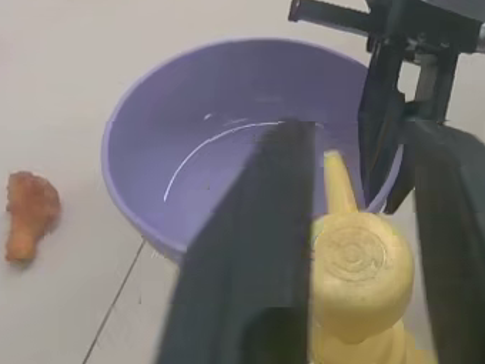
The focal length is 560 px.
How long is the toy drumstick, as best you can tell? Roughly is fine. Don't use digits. six centimetres
